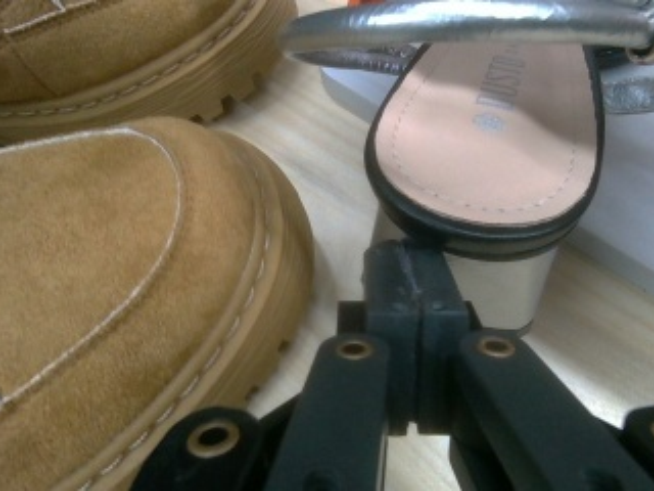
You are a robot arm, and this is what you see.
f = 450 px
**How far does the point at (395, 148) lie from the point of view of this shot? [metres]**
0.097 metres.

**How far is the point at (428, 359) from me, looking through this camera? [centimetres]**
7.5 centimetres.

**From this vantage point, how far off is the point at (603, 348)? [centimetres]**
13.9 centimetres.

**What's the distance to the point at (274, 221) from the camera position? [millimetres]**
136 millimetres.

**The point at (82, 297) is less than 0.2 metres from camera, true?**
Yes.

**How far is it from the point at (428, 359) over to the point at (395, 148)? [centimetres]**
4.6 centimetres.

